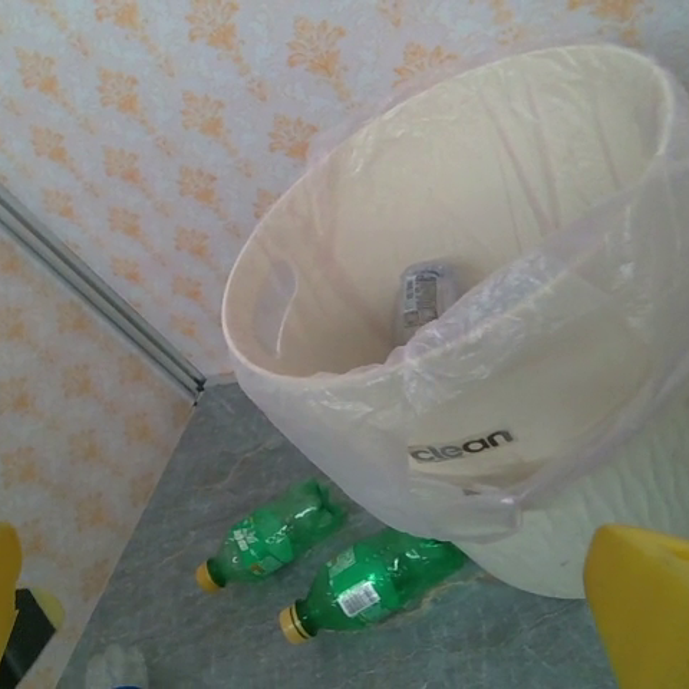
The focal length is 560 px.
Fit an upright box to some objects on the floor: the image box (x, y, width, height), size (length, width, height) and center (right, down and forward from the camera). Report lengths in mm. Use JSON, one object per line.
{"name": "green plastic bottle", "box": [197, 479, 149, 114], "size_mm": [160, 42, 60], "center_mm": [-72, 205, 559]}

